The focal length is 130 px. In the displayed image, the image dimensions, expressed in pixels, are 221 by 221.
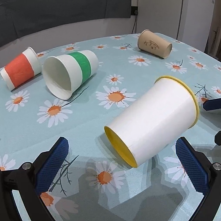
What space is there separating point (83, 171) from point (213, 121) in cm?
21.6

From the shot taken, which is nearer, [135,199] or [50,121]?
[135,199]

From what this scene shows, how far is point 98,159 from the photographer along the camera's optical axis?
0.483ft

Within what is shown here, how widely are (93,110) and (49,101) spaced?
8.3 centimetres

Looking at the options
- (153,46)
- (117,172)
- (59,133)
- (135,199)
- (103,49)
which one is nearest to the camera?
(135,199)

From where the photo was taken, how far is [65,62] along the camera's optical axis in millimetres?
177

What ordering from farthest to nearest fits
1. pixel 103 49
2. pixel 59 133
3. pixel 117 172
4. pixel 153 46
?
pixel 103 49 > pixel 153 46 > pixel 59 133 > pixel 117 172

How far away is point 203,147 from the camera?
0.15 m

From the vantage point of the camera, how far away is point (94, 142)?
0.16 m

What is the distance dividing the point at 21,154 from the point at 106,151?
0.382 ft

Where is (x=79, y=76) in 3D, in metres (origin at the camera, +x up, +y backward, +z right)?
(0.052, -0.202, -0.049)

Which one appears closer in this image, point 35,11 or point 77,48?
point 77,48

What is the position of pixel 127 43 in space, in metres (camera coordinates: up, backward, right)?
(0.237, -0.426, 0.056)

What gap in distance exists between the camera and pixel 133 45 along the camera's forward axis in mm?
411

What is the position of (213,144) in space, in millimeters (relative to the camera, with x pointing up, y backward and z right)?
(-54, -148, 149)

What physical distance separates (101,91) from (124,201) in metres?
0.18

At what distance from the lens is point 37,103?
21.2 centimetres

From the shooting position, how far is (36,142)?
16.0 centimetres

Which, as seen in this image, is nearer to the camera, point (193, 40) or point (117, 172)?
point (117, 172)

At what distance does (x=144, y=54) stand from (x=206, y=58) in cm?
27.4

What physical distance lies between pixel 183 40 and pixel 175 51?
0.48 m

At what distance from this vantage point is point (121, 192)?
120 mm

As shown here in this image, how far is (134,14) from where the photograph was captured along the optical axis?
0.93m
